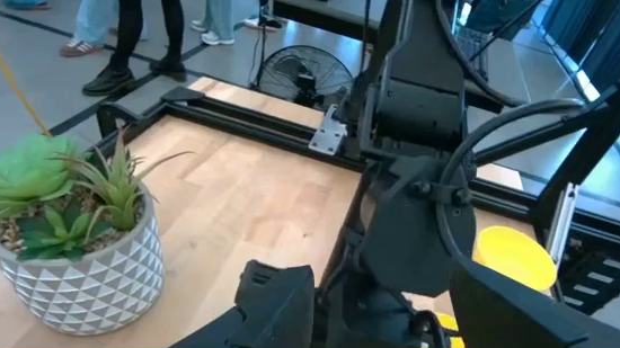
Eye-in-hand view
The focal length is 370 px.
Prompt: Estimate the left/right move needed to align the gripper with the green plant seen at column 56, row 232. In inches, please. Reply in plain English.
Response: The arm's lateral step to align the jaws with the green plant seen at column 56, row 232 is 9.7 inches left.

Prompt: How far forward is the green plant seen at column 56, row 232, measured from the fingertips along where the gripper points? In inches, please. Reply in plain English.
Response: Looking down the gripper's axis, the fingertips are behind the green plant seen at column 56, row 232 by 6.8 inches.

